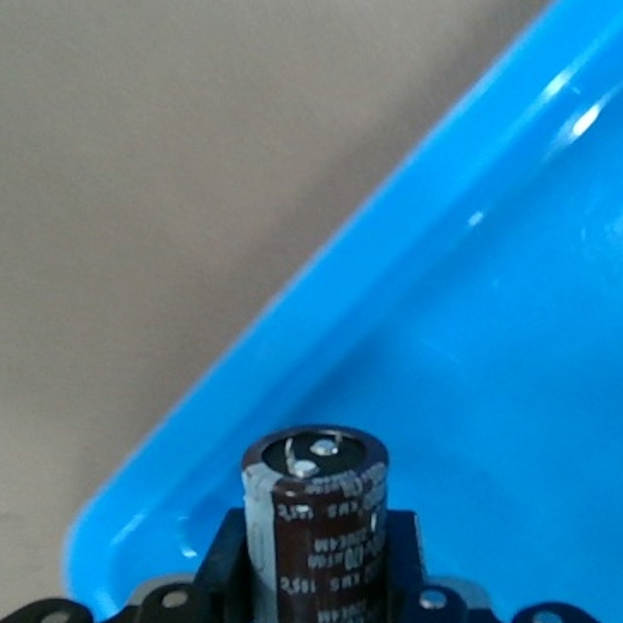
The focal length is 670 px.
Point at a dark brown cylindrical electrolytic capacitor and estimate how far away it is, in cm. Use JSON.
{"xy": [315, 551], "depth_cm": 12.8}
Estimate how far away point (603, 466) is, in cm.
18.8
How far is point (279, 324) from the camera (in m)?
0.154
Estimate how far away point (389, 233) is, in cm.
14.5
